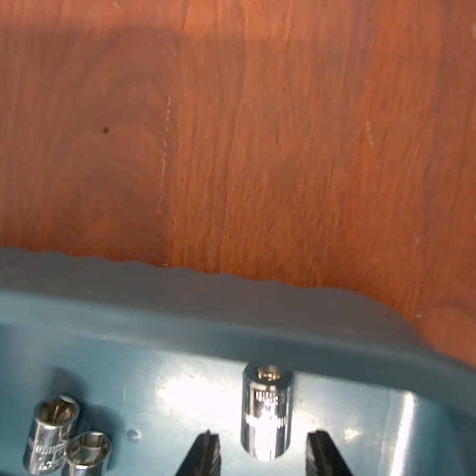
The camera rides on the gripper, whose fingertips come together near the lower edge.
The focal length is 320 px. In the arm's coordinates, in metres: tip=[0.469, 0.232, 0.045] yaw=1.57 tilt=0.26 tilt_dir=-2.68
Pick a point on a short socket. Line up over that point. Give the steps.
Short socket: at (57, 411)
Where the gripper would land: (275, 429)
Offset right in the picture ≈ -0.088 m
Offset up in the picture ≈ -0.009 m (as if seen from straight overhead; perspective puts the point's pixel above the landing spot)
Picture right, in the arm's axes = (cos(yaw), sin(yaw)) = (cos(1.57), sin(1.57)) = (0.001, 1.000)
Picture up, in the arm's axes = (-sin(yaw), cos(yaw)) = (-1.000, 0.001)
Move = offset right × picture right + offset up × picture up = -0.088 × (0.001, 1.000) + (-0.009) × (-1.000, 0.001) = (0.009, -0.088) m
Target = tip + move = (0.469, 0.232) + (0.009, -0.088) = (0.478, 0.144) m
Length of the move = √(0.009² + (-0.088)²) = 0.088 m
Lined up before the move (within 0.02 m)? 0.088 ≥ 0.02, so no
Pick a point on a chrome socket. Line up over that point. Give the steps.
Chrome socket: at (266, 383)
Where the gripper would land: (275, 429)
Offset right in the picture ≈ -0.003 m
Offset up in the picture ≈ 0.015 m
Picture right, in the arm's axes = (cos(yaw), sin(yaw)) = (cos(1.57), sin(1.57)) = (0.001, 1.000)
Picture up, in the arm's axes = (-sin(yaw), cos(yaw)) = (-1.000, 0.001)
Move = offset right × picture right + offset up × picture up = -0.003 × (0.001, 1.000) + 0.015 × (-1.000, 0.001) = (-0.015, -0.003) m
Target = tip + move = (0.469, 0.232) + (-0.015, -0.003) = (0.454, 0.229) m
Length of the move = √((-0.015)² + (-0.003)²) = 0.015 m
Lined up before the move (within 0.02 m)? 0.015 < 0.02, so yes
